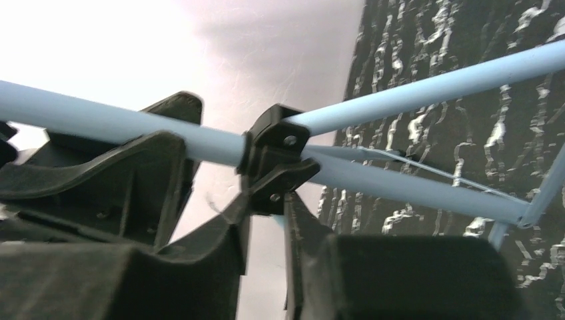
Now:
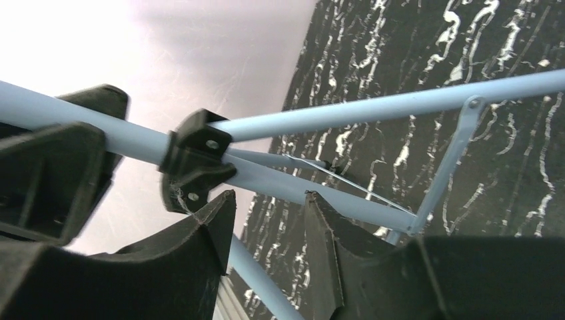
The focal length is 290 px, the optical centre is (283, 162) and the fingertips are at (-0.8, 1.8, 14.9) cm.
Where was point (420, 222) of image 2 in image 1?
[537, 210]
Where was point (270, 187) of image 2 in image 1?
[353, 181]
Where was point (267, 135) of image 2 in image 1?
[344, 125]
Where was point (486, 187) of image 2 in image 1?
out of view
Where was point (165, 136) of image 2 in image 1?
[241, 137]
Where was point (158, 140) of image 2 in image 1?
[234, 141]
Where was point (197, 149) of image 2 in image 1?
[275, 147]
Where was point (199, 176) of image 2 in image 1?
[280, 175]
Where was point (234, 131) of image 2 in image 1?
[311, 123]
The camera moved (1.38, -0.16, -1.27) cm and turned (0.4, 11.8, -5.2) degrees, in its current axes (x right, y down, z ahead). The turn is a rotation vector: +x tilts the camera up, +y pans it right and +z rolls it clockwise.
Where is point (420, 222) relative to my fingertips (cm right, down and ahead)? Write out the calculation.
In image 1: (537, 210)
Lens distortion: small, but the shift is too small to rely on once the turn is undone
Depth: about 25.3 cm
Right of the camera: about 12.1 cm
Down from the camera: about 5.2 cm
Offset = (right, down, depth) - fingertips = (12.1, 5.2, 25.3) - (-0.8, 1.8, 14.9) = (12.9, 3.4, 10.4) cm
Would the fingertips close on that exact spot? no
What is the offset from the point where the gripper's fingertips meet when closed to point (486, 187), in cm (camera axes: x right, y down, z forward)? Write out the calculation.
In image 1: out of view, so can't triangulate
Depth: about 26.7 cm
Right of the camera: about 19.0 cm
Down from the camera: about 2.2 cm
Offset = (right, down, depth) - fingertips = (19.0, 2.2, 26.7) - (-0.8, 1.8, 14.9) = (19.8, 0.4, 11.8) cm
Would the fingertips close on that exact spot? no
